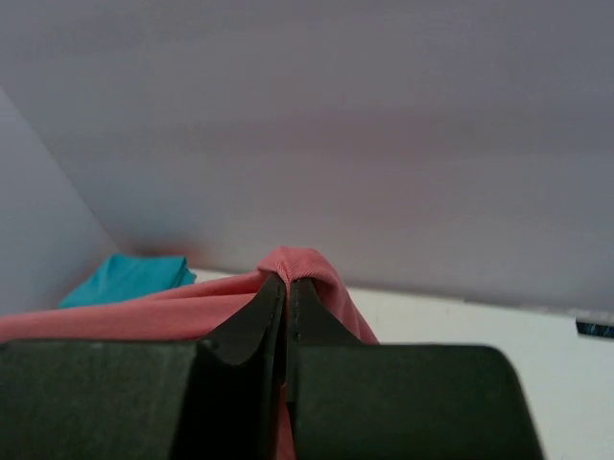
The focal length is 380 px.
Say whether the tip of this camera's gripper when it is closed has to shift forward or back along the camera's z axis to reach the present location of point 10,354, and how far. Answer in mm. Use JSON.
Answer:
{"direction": "back", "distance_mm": 116}

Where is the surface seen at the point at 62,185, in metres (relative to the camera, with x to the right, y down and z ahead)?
(-0.554, -0.114, 0.842)

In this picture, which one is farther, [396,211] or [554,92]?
[396,211]

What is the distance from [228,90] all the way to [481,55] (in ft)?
1.167

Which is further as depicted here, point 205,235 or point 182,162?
point 205,235

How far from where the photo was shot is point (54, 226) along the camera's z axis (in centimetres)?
82.9

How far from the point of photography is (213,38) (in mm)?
528

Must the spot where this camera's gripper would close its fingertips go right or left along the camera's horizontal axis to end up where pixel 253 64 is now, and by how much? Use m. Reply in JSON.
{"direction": "left", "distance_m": 0.071}

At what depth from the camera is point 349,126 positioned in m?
0.558

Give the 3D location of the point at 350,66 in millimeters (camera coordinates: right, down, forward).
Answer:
(58, -226, 498)

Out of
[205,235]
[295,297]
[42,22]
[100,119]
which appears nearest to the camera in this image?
[295,297]

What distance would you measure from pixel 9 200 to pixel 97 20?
417mm

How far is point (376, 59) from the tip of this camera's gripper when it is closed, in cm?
42.5

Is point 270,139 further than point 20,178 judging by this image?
No

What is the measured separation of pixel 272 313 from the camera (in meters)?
0.096

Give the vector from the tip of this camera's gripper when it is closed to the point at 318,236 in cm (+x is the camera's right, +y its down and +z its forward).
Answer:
(2.7, -1.6, 59.1)

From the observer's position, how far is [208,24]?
51.5 centimetres

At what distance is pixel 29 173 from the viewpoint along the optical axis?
77.3cm

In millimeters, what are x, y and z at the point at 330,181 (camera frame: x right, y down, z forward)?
(39, -92, 641)

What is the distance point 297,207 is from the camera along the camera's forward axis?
0.704 m

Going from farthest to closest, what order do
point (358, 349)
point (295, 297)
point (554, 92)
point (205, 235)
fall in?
point (205, 235)
point (554, 92)
point (295, 297)
point (358, 349)

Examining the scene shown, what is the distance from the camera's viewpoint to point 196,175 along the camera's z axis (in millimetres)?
728

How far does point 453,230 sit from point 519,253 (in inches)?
4.55

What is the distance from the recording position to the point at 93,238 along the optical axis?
923 millimetres

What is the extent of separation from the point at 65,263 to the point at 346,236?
25.59 inches

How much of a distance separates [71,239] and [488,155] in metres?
0.885

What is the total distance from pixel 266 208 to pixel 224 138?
0.156m
